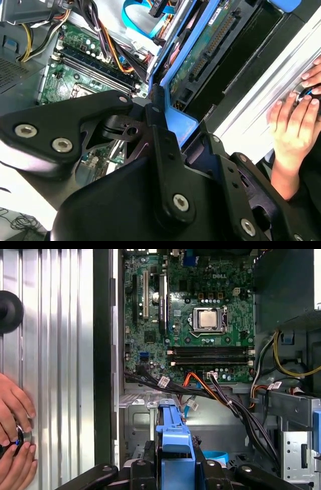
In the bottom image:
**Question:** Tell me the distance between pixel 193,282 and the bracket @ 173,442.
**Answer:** Approximately 33.6cm.

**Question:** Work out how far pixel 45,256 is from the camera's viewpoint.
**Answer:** Approximately 39.8cm.

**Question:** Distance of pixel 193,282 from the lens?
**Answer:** Approximately 37.6cm.

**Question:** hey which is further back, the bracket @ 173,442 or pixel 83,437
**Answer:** Pixel 83,437.

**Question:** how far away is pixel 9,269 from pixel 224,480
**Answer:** Approximately 52.4cm.

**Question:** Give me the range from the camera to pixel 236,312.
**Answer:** Approximately 37.5cm.

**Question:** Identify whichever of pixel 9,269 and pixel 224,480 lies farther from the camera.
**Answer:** Pixel 9,269.

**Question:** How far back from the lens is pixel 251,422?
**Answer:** Approximately 29.4cm.

